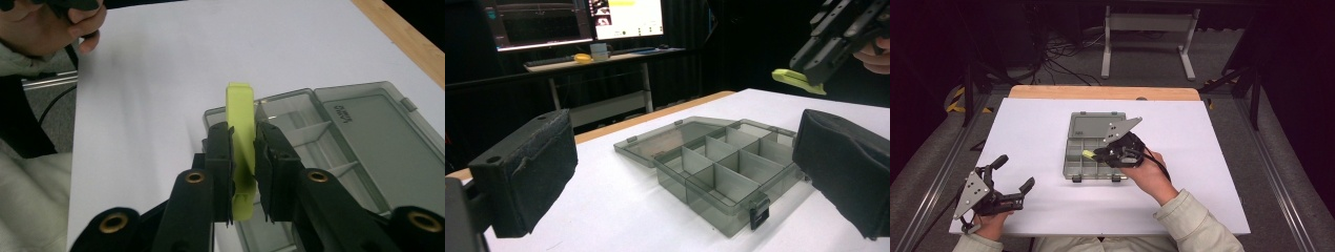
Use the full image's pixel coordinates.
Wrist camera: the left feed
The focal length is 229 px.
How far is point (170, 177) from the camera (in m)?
0.247
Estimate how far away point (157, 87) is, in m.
0.315
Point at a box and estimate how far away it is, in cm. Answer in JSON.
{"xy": [362, 136], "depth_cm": 27.2}
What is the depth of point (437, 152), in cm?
26.6
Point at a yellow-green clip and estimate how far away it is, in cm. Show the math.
Pixel: (241, 152)
Endpoints: (238, 83), (246, 219)
Size in pixels = sqrt((246 - 238)**2 + (219 - 83)**2) = 136 px
Real size ~ 5.8 cm
Distance from the camera = focal length * real size / size in pixels = 229 * 5.8 / 136 = 9.8 cm
